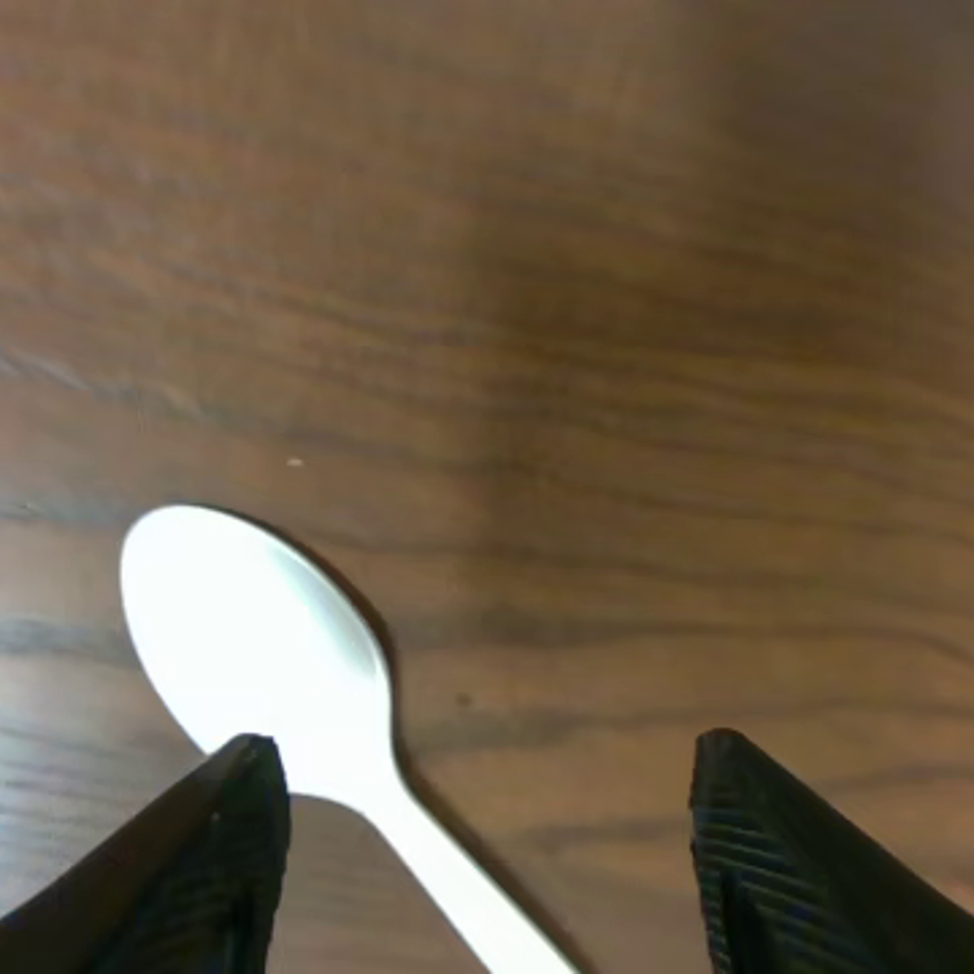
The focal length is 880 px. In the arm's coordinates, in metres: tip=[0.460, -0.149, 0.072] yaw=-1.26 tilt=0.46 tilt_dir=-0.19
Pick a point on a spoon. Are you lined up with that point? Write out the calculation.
Spoon: at (255, 645)
Where the gripper would land: (379, 648)
Error right in the image ~ -0.023 m
Error up in the image ~ 0.002 m
Image right, in the arm's axes = (cos(yaw), sin(yaw)) = (cos(-1.26), sin(-1.26)) = (0.306, -0.952)
Image up, in the arm's axes = (-sin(yaw), cos(yaw)) = (0.952, 0.306)
Move = error right * image right + error up * image up = -0.023 * (0.306, -0.952) + 0.002 * (0.952, 0.306) = (-0.005, 0.023) m
New position = tip + move = (0.460, -0.149) + (-0.005, 0.023) = (0.455, -0.126) m
Length of the move = sqrt((-0.005)**2 + 0.023**2) = 0.024 m
Lined up (within 0.02 m)? 0.024 >= 0.02, so no
